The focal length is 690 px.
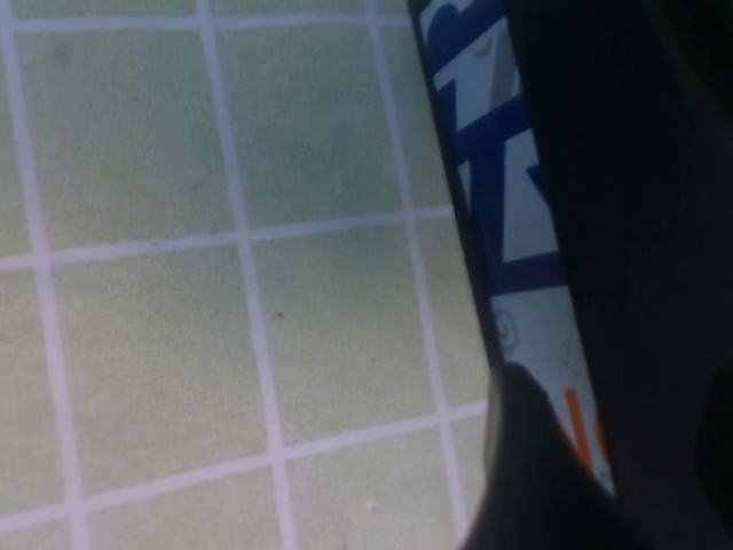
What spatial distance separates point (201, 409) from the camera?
0.469ft

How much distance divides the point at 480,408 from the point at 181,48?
4.12 inches

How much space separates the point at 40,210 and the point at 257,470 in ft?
0.22

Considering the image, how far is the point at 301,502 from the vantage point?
0.15 meters

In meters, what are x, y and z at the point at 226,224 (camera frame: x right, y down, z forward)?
(-0.029, -0.014, 0.148)

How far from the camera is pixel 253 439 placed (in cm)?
14.6

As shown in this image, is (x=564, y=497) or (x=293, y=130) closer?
(x=564, y=497)

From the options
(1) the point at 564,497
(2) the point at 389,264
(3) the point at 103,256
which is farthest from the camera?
(2) the point at 389,264

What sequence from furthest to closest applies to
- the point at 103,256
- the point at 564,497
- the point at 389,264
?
the point at 389,264 → the point at 103,256 → the point at 564,497

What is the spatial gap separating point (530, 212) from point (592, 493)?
0.270ft

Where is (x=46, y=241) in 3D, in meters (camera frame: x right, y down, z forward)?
(-0.062, -0.009, 0.136)

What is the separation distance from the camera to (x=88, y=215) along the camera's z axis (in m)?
0.14

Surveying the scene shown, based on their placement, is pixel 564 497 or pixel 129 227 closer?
pixel 564 497

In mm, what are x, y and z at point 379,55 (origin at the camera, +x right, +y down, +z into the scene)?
(4, -56, 166)

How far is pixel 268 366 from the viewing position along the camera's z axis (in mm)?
148

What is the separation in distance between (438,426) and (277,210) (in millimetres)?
61

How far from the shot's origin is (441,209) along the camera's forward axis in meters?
0.17

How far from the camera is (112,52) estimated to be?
0.14 metres

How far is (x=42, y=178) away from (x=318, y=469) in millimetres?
82

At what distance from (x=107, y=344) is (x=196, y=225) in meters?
0.03

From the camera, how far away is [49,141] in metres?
0.14

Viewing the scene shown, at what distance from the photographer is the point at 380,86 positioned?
0.541 ft
